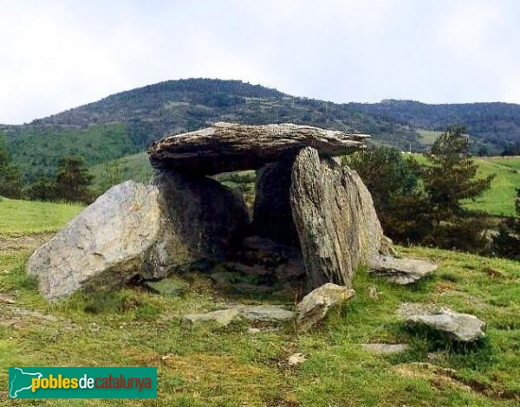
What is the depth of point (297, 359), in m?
9.953
